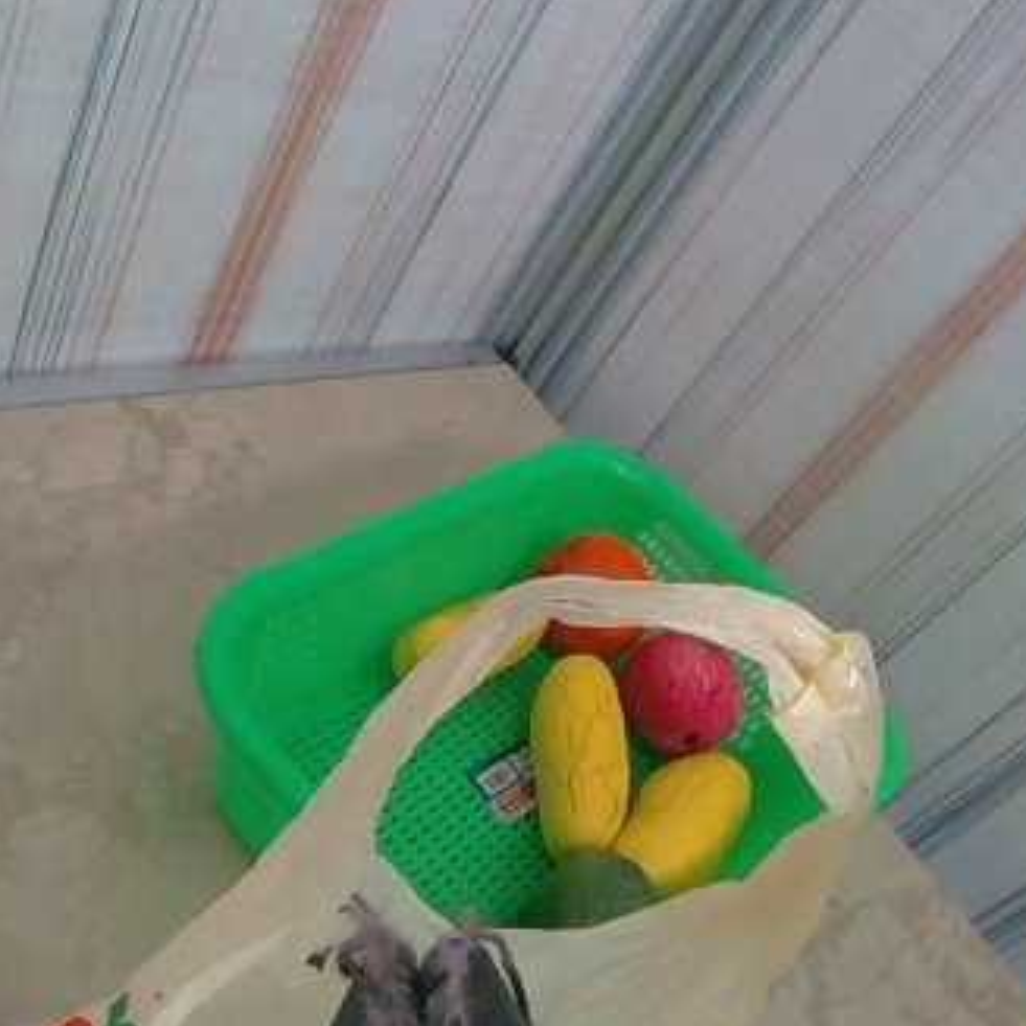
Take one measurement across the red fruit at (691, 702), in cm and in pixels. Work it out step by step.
Actual size ≈ 7.0 cm
Edge pixels: (637, 648), (726, 737)
Apparent size = √((726 − 637)² + (737 − 648)²) = 126 px
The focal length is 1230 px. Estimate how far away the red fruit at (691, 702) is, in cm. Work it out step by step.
Distance = focal length × actual size ÷ apparent size = 1230 × 7.0 ÷ 126 = 68.3 cm
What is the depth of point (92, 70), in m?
0.601
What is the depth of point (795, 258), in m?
0.832
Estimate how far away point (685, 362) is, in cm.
90.8
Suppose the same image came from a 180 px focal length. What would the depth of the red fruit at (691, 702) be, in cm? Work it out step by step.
Distance = focal length × actual size ÷ apparent size = 180 × 7.0 ÷ 126 = 10.0 cm
